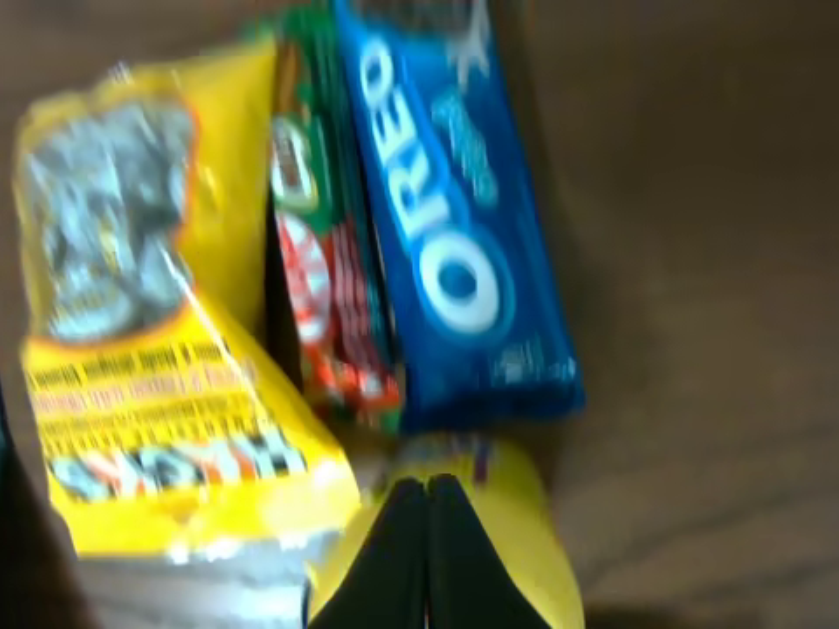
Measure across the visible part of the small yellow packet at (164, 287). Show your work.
Actual size ≈ 15.7 cm
Opposite edges: (125, 73), (213, 554)
Apparent size = √((213 − 125)² + (554 − 73)²) = 489 px
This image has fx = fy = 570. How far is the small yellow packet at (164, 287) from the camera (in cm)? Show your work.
Depth = focal length × actual size ÷ apparent size = 570 × 15.7 ÷ 489 = 18.3 cm
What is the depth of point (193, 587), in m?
0.21
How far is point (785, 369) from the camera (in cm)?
18.3
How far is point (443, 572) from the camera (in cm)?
6.3
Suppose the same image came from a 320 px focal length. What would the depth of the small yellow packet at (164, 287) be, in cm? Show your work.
Depth = focal length × actual size ÷ apparent size = 320 × 15.7 ÷ 489 = 10.3 cm
